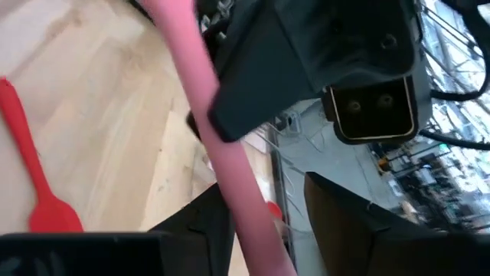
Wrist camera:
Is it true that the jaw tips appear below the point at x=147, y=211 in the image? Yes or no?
No
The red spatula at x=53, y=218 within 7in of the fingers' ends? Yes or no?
No
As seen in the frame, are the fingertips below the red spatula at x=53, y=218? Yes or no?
No
